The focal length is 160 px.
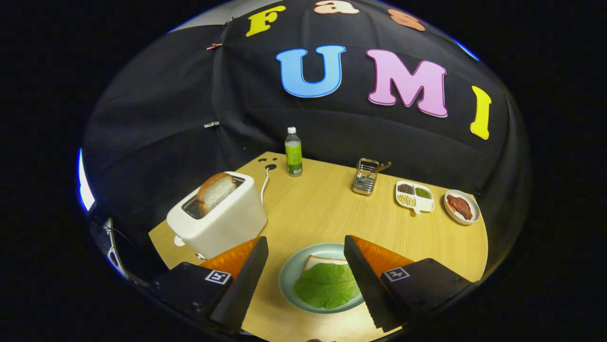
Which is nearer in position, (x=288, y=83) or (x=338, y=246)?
(x=338, y=246)

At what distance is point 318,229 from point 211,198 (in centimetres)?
28.8

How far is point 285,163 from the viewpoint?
774mm

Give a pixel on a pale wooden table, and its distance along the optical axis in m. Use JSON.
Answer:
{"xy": [332, 208], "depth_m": 0.475}

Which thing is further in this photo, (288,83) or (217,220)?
(288,83)

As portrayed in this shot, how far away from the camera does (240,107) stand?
0.786 metres

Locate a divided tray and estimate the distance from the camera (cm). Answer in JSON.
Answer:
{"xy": [415, 195], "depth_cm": 46.1}

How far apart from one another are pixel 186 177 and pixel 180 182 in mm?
54

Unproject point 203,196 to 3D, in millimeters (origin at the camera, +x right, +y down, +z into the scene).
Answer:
(-181, 38, 225)

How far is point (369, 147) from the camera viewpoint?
64.4cm

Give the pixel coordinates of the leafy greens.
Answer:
(327, 286)

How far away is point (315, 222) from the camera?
1.405 feet

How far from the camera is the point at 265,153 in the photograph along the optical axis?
908mm

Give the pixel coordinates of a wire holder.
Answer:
(365, 177)

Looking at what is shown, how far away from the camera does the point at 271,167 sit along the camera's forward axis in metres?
0.735

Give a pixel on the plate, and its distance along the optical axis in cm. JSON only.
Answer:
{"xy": [289, 275], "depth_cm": 25.6}

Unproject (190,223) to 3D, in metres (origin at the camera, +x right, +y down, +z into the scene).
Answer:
(-0.201, 0.089, 0.198)

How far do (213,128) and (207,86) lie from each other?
34.2cm

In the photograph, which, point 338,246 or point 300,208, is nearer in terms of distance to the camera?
point 338,246

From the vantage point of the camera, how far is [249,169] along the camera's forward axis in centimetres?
73.2

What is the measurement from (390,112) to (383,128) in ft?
0.277

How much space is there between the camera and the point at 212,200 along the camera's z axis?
0.240m

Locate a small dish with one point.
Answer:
[462,207]
